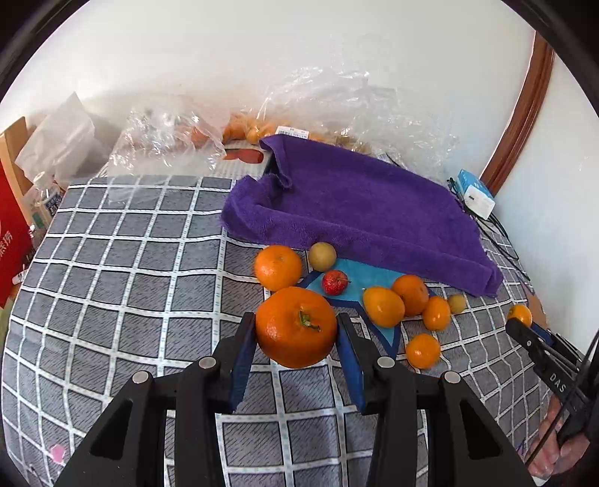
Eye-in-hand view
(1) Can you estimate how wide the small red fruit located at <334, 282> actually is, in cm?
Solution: 2.3 centimeters
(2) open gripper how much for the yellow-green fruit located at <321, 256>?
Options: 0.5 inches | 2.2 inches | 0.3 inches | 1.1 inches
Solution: 1.1 inches
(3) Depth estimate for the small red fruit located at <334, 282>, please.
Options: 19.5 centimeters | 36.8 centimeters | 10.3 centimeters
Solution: 19.5 centimeters
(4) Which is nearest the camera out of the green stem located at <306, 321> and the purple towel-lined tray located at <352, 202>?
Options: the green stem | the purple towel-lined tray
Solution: the green stem
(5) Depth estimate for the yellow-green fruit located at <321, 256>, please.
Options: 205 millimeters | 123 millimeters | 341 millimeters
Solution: 205 millimeters
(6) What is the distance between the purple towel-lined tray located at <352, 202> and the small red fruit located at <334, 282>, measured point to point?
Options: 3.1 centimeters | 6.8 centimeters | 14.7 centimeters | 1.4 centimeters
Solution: 14.7 centimeters
